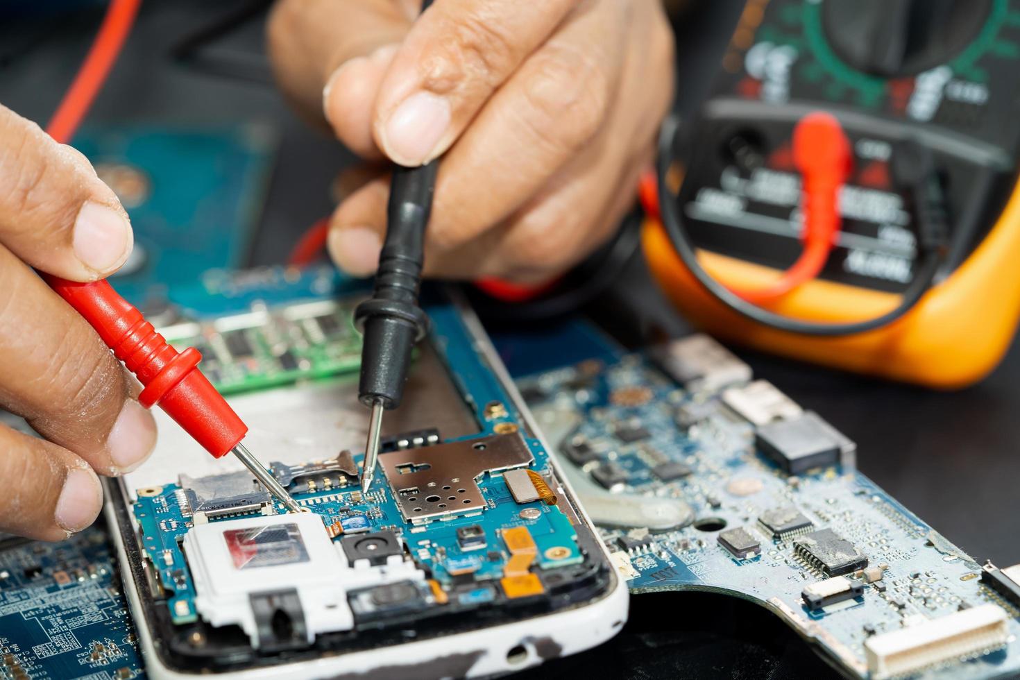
(1) how much behind the red multimeter probe at (166,375) is the green circuit board at (271,345)
I need it in mm. Roughly is fine. Tell me briefly.
Solution: 64 mm farther.
(2) Camera distance of the white plastic component at (290,572), in mm? Roughly is fine. Tell me briefly.
Solution: Estimated at 251 mm.
(3) Which has the larger distance to the camera, the spot at (970,361) or the spot at (10,291)? Tell me briefly.
Solution: That's the spot at (970,361).
